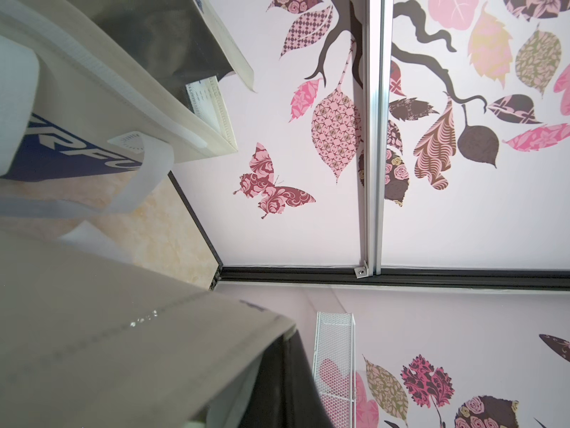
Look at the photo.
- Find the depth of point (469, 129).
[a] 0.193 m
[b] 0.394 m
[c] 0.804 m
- b
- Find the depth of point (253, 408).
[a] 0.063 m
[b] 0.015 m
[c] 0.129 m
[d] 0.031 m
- a
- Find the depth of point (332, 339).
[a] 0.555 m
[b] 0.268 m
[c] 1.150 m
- a
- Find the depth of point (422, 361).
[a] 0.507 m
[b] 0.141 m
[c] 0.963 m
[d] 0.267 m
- a
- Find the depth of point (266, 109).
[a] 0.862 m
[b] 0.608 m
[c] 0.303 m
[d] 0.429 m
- d
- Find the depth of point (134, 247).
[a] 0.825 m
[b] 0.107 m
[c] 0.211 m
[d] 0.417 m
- d
